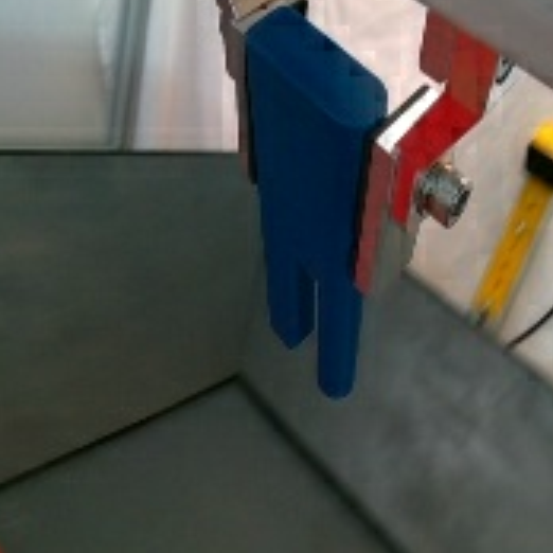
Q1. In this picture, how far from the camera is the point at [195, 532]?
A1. 0.435 m.

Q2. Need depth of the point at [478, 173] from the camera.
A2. 0.620 m.

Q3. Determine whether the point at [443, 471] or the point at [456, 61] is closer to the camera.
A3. The point at [456, 61].

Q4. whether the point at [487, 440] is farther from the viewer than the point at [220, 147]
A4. No.

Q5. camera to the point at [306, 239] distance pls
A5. 0.141 m.

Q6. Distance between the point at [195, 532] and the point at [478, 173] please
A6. 0.459 m.

